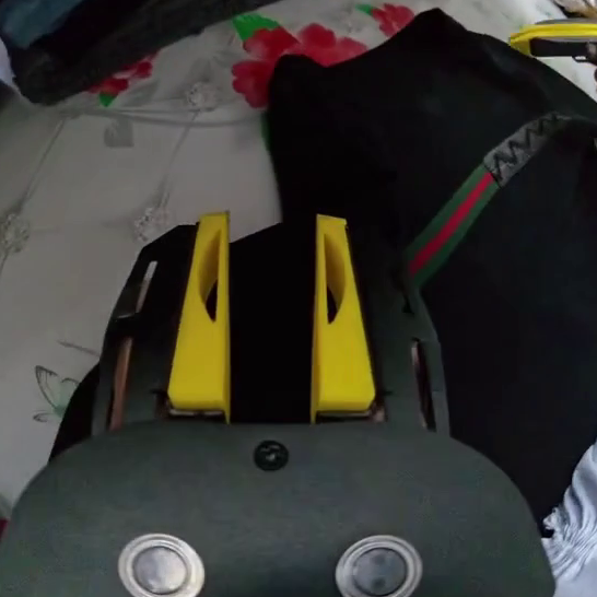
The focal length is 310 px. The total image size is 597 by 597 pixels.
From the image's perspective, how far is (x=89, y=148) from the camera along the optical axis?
0.20 meters

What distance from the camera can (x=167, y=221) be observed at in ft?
0.72

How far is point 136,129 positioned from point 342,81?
0.659ft

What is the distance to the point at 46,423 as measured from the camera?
0.633 feet

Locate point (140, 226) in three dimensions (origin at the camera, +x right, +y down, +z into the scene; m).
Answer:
(-0.123, -0.051, 0.215)

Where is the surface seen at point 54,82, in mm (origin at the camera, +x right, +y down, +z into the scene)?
(-224, -179, 173)

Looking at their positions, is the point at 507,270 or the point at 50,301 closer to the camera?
the point at 50,301

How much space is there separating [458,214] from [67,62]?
38.8cm

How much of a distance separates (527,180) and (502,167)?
0.138 feet

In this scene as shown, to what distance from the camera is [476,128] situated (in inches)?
10.66

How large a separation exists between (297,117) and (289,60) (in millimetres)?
59

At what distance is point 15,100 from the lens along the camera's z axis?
18.4 cm

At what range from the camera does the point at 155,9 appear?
17.8 centimetres

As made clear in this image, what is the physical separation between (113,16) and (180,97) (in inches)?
4.07

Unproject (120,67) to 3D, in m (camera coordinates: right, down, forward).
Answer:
(-0.173, -0.212, 0.205)

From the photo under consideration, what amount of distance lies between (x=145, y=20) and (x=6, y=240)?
0.797ft

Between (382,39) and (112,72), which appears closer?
(112,72)

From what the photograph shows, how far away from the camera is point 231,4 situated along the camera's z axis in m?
0.22

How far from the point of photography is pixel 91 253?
8.10 inches

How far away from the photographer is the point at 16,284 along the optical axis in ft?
0.62
